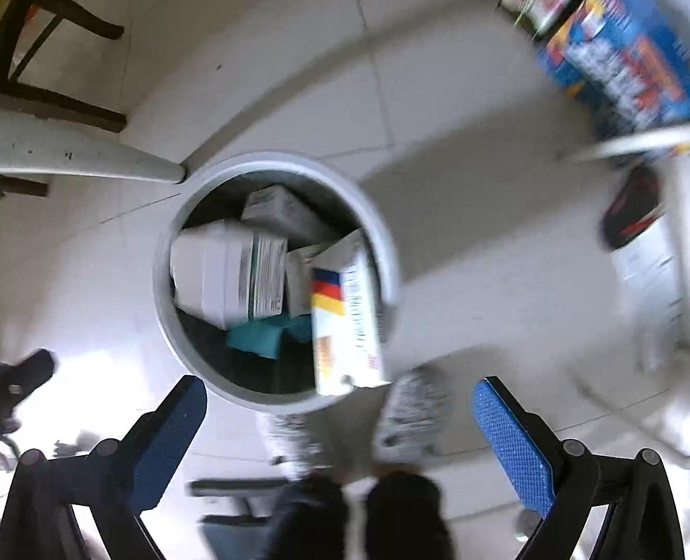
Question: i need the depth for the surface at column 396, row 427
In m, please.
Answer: Roughly 0.475 meters from the viewpoint.

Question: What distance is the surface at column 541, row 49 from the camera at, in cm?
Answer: That's 39.9 centimeters.

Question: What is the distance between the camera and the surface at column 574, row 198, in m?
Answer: Close to 0.452 meters.

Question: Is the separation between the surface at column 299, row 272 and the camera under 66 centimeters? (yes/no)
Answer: Yes.

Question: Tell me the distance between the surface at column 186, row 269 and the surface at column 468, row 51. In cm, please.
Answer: ~57.1 centimeters

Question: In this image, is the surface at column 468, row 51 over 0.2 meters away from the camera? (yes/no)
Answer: Yes.

